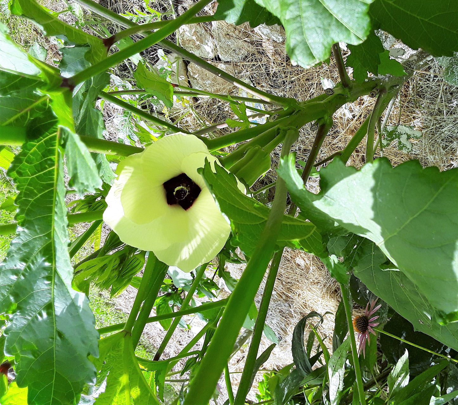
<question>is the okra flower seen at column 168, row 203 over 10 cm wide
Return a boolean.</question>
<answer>false</answer>
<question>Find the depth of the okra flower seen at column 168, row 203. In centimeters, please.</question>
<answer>33.2 cm</answer>
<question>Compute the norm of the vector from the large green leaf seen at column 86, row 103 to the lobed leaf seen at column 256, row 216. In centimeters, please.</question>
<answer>15.2 cm</answer>
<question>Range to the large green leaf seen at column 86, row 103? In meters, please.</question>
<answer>0.361 m</answer>
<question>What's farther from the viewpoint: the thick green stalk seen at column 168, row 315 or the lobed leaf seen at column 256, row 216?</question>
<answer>the thick green stalk</answer>
